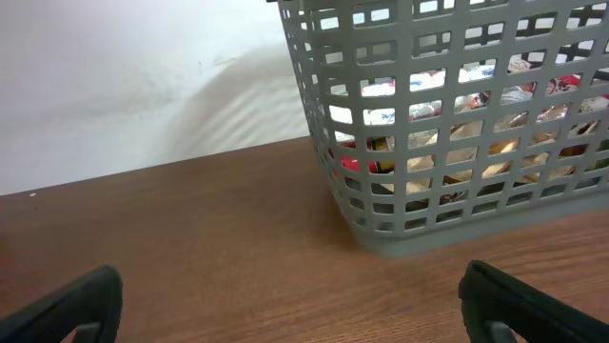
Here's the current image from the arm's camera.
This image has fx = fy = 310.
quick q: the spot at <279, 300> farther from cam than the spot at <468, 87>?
Yes.
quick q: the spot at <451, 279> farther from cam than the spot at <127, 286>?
No.
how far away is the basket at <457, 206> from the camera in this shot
~11.2 inches.
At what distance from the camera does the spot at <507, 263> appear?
~11.7 inches.
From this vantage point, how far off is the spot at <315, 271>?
~12.7 inches.
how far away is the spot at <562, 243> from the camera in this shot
~12.1 inches.
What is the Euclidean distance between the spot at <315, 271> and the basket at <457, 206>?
~6.0 inches.
